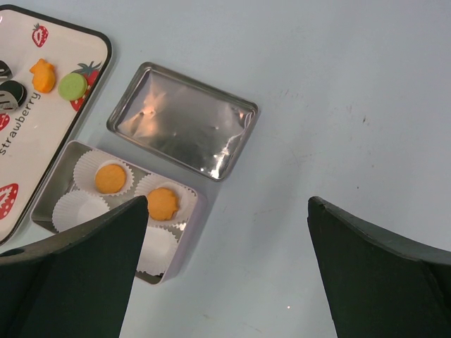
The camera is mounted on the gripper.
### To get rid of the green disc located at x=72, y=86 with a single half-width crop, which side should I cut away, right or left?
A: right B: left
B: left

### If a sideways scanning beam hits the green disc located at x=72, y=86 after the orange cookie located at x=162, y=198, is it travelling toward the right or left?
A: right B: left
B: left

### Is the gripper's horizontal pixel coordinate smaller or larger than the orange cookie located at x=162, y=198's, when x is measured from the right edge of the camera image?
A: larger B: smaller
B: smaller

